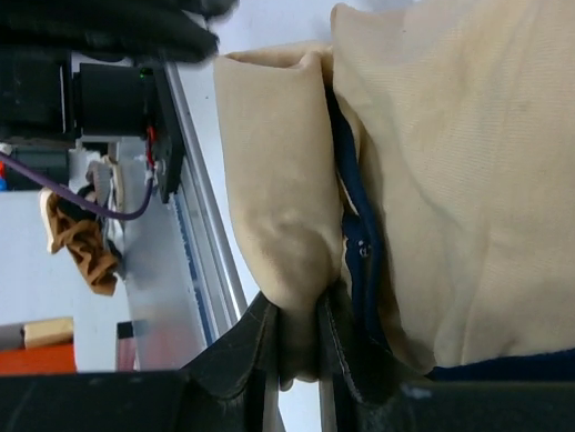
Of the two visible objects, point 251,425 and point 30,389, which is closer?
point 30,389

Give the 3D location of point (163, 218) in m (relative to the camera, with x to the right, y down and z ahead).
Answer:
(-0.114, 0.002, 0.407)

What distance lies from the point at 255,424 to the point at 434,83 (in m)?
0.065

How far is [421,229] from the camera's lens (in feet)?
0.313

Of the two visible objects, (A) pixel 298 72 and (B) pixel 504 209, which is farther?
(A) pixel 298 72

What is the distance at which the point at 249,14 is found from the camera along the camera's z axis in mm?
204

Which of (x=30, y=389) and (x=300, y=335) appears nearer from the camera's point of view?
(x=30, y=389)

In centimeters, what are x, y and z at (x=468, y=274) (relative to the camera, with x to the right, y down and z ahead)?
(2.9, 0.9, 6.9)

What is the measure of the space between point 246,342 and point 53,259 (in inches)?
77.71

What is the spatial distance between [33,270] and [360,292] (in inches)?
77.48

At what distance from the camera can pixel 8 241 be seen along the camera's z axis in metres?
1.767

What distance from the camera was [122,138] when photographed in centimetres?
39.2

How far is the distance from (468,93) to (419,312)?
0.050 m

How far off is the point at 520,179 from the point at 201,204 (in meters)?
0.251

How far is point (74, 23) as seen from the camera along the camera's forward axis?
8.8 cm

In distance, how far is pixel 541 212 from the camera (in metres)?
0.060

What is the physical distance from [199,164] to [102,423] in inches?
10.63

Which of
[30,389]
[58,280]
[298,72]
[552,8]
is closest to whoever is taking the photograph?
[30,389]

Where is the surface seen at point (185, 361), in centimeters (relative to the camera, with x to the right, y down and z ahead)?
(-8.3, 11.9, 35.9)

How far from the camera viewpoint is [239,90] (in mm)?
124

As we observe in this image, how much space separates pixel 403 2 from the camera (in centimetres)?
10.8

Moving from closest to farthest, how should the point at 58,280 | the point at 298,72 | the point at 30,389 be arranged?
the point at 30,389 < the point at 298,72 < the point at 58,280

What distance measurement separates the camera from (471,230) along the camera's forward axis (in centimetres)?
6.8
